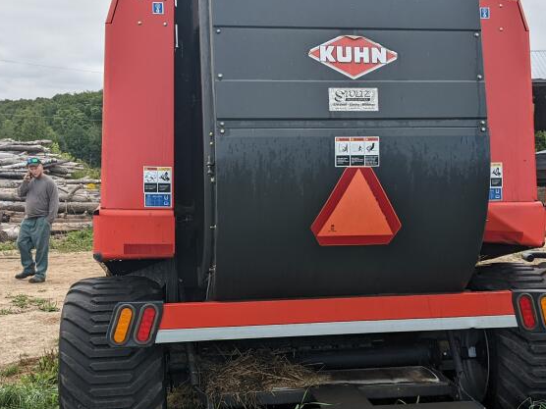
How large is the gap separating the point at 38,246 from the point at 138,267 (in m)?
6.83

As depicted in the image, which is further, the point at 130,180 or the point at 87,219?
the point at 87,219

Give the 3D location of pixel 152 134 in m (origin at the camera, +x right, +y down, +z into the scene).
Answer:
(-0.58, -0.33, 3.47)

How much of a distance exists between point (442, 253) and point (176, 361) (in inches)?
58.6

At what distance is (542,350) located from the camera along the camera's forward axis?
3567 millimetres

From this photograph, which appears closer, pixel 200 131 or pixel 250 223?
pixel 250 223

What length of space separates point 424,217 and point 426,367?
3.41ft

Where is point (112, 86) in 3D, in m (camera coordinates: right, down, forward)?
(-0.77, -0.56, 3.47)

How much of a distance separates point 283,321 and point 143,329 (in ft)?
2.12

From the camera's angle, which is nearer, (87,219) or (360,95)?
(360,95)

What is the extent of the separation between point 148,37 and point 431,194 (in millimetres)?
1542

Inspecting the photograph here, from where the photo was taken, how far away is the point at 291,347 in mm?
3768

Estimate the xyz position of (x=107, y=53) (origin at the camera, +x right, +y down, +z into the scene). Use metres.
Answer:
(-0.79, -0.72, 3.45)

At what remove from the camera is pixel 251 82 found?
319cm

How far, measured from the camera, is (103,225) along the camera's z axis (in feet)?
11.3

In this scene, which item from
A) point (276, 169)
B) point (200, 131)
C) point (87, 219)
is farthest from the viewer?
point (87, 219)

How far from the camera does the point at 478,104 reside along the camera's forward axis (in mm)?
3315

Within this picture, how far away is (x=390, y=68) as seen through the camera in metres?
3.29

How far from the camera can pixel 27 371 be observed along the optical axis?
5.58 m

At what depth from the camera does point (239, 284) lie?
3.32 metres

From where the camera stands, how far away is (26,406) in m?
4.41

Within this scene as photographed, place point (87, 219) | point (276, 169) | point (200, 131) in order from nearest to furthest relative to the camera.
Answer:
point (276, 169) < point (200, 131) < point (87, 219)

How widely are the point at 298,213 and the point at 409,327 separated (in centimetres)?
79
